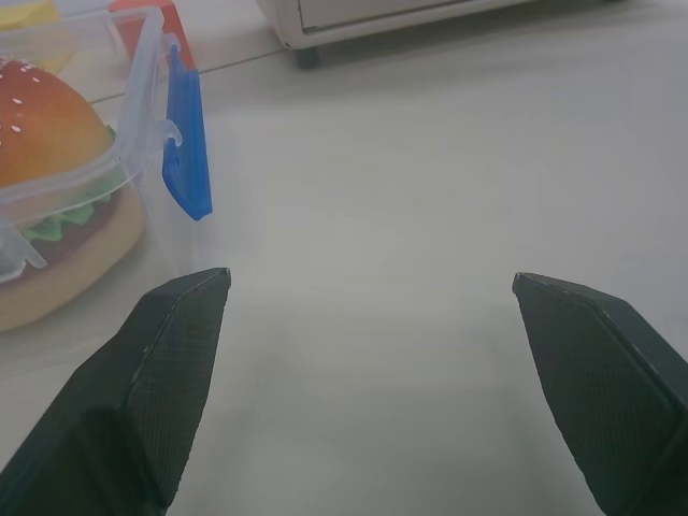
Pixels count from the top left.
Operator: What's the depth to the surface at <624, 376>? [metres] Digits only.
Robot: 0.064
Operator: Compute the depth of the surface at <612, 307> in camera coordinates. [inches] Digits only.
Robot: 2.8
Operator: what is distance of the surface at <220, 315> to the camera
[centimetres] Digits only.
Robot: 9.5
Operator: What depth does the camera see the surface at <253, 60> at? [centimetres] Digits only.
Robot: 32.8
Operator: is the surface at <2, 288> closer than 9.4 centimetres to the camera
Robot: Nope
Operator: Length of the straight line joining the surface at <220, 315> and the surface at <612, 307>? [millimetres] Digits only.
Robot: 77
